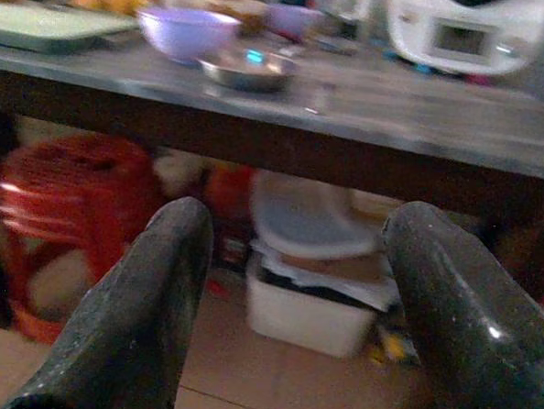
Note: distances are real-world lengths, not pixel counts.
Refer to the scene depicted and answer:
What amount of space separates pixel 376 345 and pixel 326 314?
0.725ft

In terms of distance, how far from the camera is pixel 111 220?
690mm

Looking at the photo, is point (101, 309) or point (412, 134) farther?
point (412, 134)

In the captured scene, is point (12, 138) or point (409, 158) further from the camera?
point (12, 138)

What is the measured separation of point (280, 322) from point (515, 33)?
79.9 cm

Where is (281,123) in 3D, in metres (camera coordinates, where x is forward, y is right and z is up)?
(0.414, 0.011, 0.091)

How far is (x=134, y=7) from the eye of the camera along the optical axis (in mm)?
735

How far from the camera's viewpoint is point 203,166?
1.091 m

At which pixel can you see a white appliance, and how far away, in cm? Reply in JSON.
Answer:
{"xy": [473, 18], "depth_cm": 69.5}

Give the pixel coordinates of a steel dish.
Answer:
(246, 69)

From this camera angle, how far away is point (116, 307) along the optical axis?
6.0cm

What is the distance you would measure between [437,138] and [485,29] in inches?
17.79

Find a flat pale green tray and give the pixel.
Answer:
[42,24]

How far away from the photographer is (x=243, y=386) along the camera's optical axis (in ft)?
2.906

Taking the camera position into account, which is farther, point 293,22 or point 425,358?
point 293,22

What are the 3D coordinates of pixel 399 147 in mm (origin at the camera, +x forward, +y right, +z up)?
(401, 139, 63)

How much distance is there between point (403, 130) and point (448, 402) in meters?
0.376

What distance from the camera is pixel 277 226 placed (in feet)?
2.972

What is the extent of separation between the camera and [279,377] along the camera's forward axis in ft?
3.006

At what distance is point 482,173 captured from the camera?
1.317 feet

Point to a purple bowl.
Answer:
[188,31]
